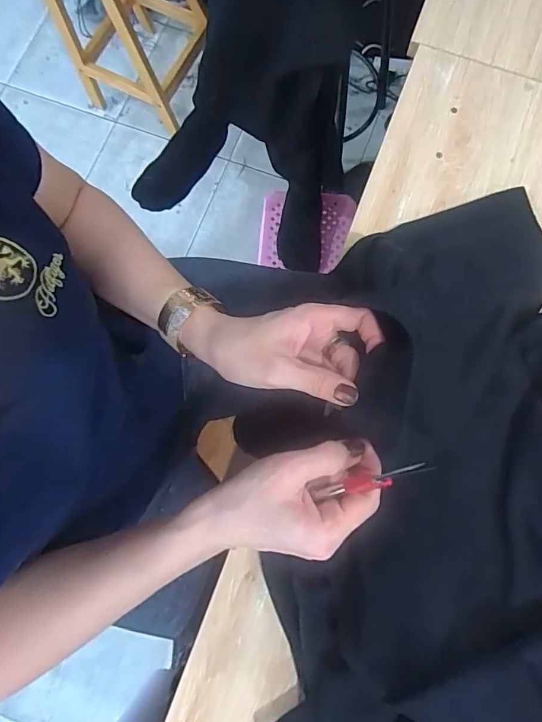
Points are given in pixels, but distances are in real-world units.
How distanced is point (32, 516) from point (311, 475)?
167 millimetres

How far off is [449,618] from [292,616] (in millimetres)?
168

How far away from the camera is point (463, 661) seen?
1.094 feet

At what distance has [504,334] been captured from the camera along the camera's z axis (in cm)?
41.7

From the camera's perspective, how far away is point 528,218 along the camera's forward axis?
470 millimetres

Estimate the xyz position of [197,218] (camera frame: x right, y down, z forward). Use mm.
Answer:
(-224, -457, 1345)

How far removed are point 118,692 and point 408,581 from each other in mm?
1155

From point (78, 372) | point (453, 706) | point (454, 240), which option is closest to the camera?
point (78, 372)

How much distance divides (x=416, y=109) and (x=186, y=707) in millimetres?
698

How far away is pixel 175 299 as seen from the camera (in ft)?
1.097

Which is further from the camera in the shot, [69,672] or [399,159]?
[69,672]

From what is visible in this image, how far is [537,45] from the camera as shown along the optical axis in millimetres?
475

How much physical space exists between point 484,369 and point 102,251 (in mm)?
351

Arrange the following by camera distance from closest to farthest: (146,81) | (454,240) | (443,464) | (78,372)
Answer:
(78,372), (443,464), (454,240), (146,81)

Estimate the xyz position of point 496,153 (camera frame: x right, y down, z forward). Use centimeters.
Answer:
(28.0, -26.1, 49.1)

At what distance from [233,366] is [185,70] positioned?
1.445 m

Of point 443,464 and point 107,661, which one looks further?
point 107,661

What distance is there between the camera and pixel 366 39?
119.7cm

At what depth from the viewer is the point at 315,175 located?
82.3 cm

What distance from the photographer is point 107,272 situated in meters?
0.341

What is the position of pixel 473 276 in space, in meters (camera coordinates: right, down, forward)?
(0.223, -0.096, 0.452)

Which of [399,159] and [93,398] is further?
[399,159]

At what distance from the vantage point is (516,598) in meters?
0.342
